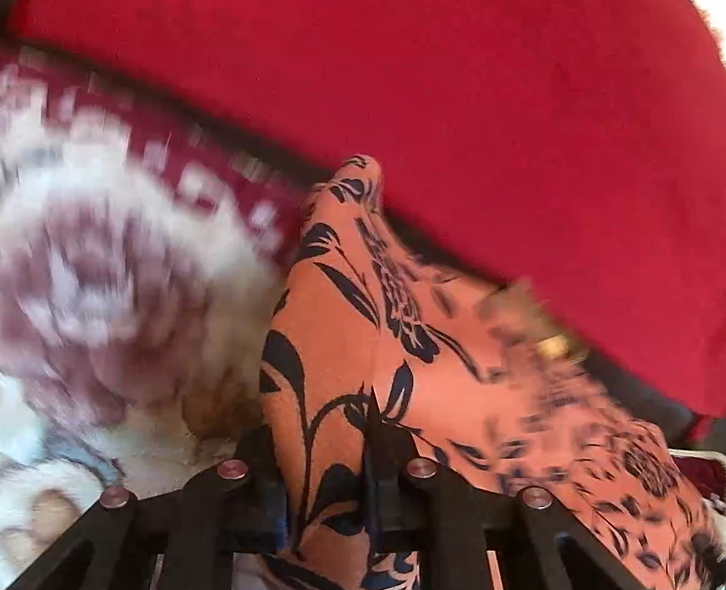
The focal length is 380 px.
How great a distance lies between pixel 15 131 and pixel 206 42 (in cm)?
18.7

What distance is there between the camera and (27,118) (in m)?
0.193

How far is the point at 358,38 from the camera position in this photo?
0.269 meters

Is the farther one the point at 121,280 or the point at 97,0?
the point at 97,0

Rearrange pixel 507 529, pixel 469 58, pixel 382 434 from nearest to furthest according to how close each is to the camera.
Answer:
pixel 507 529
pixel 382 434
pixel 469 58

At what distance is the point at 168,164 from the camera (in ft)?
0.798

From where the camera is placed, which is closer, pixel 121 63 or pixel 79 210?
pixel 79 210

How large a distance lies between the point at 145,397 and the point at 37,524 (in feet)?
0.292

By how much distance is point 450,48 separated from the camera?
26.5cm

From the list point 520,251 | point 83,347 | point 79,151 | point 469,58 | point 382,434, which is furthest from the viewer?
point 520,251

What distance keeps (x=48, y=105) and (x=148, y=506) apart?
332 millimetres

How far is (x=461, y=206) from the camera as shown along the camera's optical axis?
34.0 centimetres

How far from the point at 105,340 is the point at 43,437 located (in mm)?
62

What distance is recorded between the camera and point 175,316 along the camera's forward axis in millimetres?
195

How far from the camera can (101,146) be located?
215 mm

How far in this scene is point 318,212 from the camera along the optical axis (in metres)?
0.149

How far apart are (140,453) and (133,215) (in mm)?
143

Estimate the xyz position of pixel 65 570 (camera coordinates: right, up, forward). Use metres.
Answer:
(-0.053, -0.052, 0.041)

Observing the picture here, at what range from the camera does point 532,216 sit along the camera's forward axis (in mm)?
336

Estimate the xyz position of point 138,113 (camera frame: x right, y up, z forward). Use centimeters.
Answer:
(-18.6, 15.6, 25.8)

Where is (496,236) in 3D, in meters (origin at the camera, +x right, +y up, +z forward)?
(0.129, 0.055, 0.351)

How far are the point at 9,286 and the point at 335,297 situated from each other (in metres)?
0.173

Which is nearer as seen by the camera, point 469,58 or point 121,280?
point 121,280
